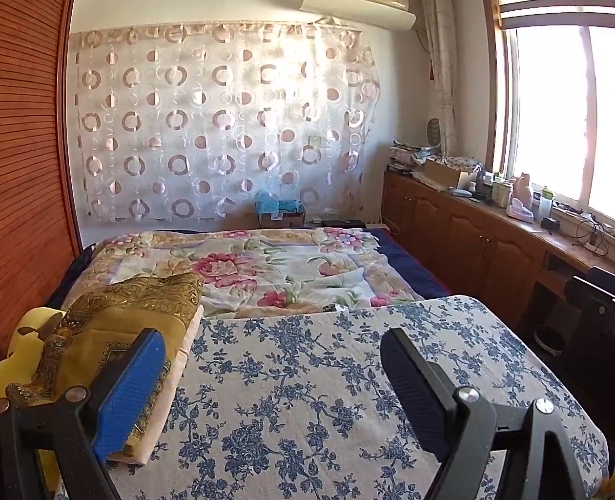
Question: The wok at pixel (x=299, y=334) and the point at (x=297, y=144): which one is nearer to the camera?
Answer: I don't see any wok in this image.

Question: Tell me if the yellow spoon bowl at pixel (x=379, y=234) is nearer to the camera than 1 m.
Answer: No yellow spoon bowl in view, so I can't say.

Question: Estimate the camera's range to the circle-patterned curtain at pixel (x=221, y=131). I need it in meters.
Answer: 1.86 m

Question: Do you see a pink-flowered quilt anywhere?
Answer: Yep

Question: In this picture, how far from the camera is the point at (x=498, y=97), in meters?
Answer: 1.54 m

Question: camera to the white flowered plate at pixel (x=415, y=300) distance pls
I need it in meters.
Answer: I can't find the white flowered plate in this picture.

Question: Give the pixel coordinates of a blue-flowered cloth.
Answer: (x=304, y=394)

